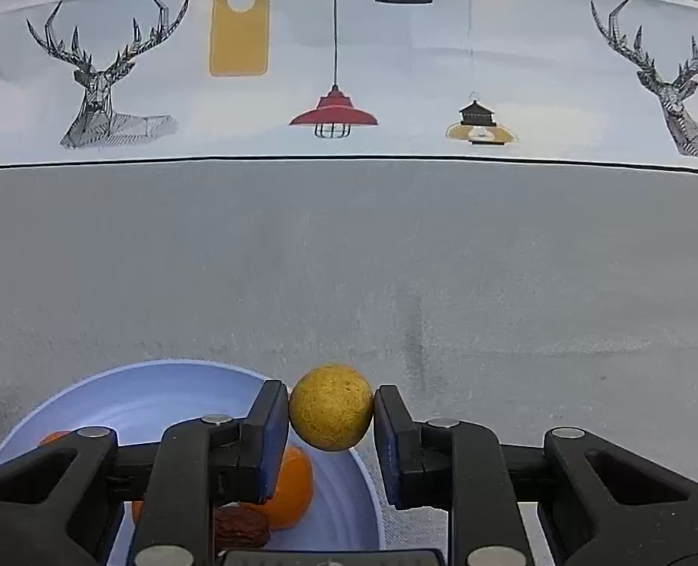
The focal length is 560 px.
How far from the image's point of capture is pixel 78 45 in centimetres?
54.5

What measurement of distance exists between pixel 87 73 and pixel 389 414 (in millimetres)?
586

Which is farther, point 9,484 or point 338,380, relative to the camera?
point 338,380

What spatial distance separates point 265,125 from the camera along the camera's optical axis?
0.52 meters

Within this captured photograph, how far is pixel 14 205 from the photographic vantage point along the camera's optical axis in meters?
0.44

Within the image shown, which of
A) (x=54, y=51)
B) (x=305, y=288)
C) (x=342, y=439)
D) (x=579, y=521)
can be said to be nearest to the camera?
(x=579, y=521)

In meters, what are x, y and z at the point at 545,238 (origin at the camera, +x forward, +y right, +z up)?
(0.399, 0.146, 0.032)

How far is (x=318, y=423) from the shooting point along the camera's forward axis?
0.432 feet

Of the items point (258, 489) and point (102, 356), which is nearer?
point (258, 489)

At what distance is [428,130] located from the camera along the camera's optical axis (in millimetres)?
508

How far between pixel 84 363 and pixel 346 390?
0.813 feet

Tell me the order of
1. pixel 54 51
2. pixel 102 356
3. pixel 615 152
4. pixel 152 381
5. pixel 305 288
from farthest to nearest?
pixel 54 51 → pixel 615 152 → pixel 305 288 → pixel 102 356 → pixel 152 381

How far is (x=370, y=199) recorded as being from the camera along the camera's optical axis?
436 millimetres

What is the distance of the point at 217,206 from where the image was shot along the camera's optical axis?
0.43 meters

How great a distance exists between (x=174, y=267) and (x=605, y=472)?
13.54 inches

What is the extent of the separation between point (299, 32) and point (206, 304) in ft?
1.07

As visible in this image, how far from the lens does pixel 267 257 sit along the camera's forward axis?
0.39 metres

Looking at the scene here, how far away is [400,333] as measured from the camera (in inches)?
13.24

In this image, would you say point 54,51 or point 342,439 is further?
point 54,51

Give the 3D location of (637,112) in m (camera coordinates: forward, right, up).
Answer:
(0.523, 0.307, 0.177)

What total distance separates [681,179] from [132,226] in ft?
1.60

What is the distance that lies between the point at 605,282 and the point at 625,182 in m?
0.14

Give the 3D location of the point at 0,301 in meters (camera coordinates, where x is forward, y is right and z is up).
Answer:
(0.356, -0.254, -0.015)
